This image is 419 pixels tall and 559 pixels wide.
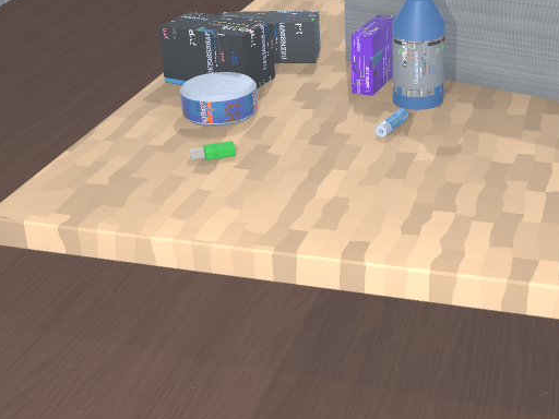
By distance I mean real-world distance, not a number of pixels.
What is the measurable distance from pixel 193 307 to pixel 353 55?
1200mm

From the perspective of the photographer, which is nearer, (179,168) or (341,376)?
(179,168)

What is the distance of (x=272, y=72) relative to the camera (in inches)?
45.62

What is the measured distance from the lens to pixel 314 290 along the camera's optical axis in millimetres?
2214

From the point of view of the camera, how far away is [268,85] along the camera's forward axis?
114.4 cm

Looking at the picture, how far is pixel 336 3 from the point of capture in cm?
144.8

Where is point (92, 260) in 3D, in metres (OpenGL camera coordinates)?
(-0.471, -0.128, -2.395)

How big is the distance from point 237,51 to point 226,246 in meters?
0.363

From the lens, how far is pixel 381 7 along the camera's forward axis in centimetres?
114.4

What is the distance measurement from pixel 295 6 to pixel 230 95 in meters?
0.471

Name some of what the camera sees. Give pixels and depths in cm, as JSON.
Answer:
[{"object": "bottle", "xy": [418, 50], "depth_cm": 101.8}, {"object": "battery", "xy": [391, 122], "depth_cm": 98.9}, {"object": "box", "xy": [371, 55], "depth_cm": 107.2}]

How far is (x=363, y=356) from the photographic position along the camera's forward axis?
198.2cm

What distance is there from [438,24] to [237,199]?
30.8cm

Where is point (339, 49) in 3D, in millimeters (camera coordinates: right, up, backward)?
(78, 209, -1251)

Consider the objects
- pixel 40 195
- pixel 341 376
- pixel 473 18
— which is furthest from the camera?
pixel 341 376

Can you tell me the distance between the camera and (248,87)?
1.041 meters

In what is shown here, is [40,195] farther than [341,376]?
No

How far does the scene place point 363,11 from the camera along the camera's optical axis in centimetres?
116.4
